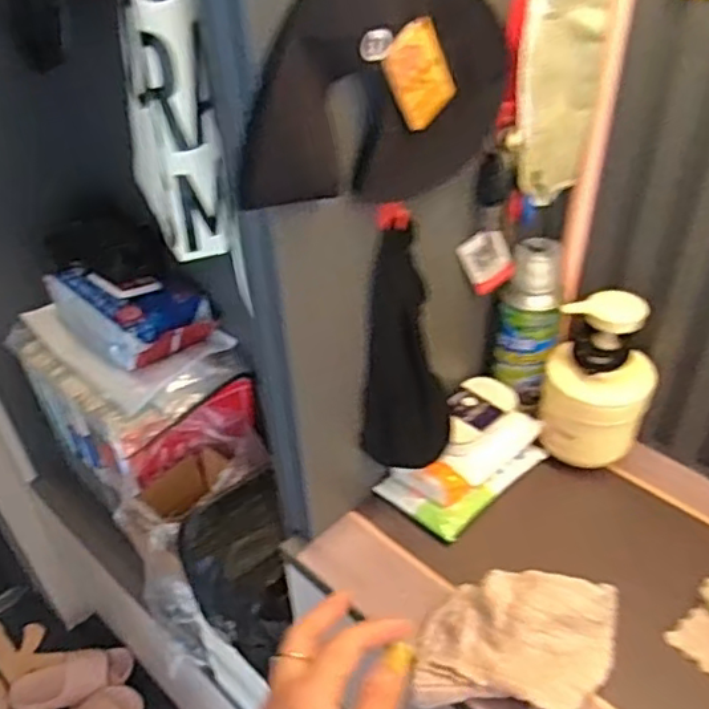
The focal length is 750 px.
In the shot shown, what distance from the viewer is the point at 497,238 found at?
55.0 centimetres

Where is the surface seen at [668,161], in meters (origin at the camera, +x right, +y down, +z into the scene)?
(0.205, -0.123, 0.522)

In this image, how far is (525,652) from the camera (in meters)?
0.465

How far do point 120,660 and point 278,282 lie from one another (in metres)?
1.319

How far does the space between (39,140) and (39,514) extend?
69.9 centimetres

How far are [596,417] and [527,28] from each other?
0.914 ft

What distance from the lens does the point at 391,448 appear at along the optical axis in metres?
0.555

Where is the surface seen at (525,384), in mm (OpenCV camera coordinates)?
(138, 28, 623)

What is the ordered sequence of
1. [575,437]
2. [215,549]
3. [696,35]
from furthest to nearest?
[215,549] > [575,437] > [696,35]

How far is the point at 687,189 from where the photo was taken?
522 mm

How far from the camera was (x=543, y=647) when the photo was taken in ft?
1.565

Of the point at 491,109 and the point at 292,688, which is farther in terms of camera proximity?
the point at 491,109

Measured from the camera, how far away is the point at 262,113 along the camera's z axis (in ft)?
1.194

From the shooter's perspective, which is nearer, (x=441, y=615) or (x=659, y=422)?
(x=441, y=615)

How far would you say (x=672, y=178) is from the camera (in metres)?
0.525

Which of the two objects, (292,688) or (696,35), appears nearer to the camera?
(292,688)

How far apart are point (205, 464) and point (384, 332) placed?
0.691 meters

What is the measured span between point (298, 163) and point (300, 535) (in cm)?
29.8

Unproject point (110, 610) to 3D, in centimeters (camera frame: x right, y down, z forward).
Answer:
(-53.4, 56.2, 155.6)

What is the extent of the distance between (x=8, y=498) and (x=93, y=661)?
1.284 ft

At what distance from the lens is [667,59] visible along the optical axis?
492 millimetres

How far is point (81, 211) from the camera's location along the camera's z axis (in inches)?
44.11

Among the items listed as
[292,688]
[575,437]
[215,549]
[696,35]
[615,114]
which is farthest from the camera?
[215,549]
